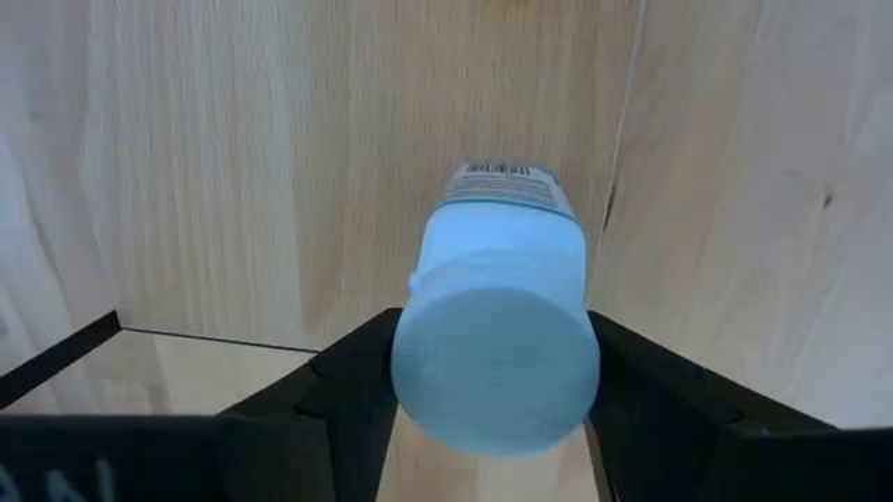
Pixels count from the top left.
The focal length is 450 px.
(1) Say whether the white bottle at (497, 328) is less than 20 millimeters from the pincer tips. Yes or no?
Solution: No.
